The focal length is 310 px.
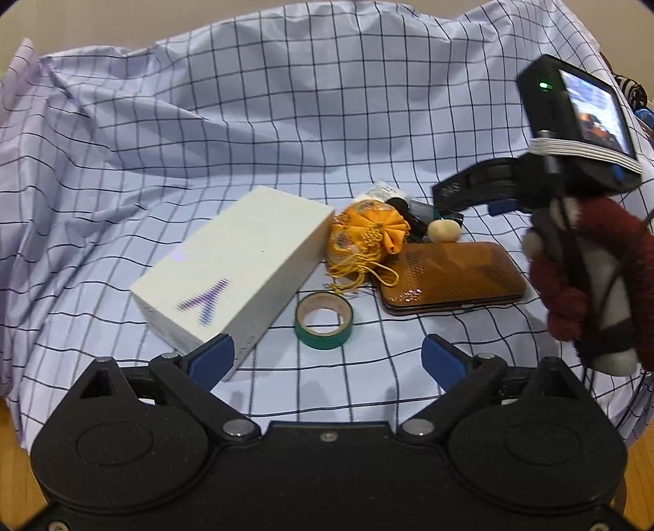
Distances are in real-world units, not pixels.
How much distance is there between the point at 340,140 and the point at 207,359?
1.290ft

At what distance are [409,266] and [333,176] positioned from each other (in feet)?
0.74

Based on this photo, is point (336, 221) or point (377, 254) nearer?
point (377, 254)

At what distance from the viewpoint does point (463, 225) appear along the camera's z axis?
0.36 metres

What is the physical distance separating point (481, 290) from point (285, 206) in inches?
7.88

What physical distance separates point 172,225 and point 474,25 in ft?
1.76

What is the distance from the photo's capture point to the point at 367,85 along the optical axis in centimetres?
37.4

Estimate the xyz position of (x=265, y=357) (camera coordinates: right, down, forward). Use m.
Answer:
(-0.051, 0.071, 0.227)

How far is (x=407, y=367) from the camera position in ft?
0.69

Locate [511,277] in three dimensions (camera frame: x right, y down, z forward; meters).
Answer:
(0.180, 0.011, 0.264)

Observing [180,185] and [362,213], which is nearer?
[362,213]

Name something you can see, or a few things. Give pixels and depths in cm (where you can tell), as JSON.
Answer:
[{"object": "white box", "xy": [237, 266], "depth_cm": 22.3}, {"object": "brown case", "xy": [450, 278], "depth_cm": 26.4}, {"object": "green tape roll", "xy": [324, 321], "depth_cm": 25.4}, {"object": "orange fabric pouch", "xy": [370, 241], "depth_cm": 25.0}, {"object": "green handle", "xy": [448, 217]}]

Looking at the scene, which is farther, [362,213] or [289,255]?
[362,213]

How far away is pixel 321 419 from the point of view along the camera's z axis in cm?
17.9

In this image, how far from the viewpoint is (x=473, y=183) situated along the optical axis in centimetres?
19.1

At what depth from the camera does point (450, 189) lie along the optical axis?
20.5cm

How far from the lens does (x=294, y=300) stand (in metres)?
0.27

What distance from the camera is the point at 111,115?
30.8 centimetres
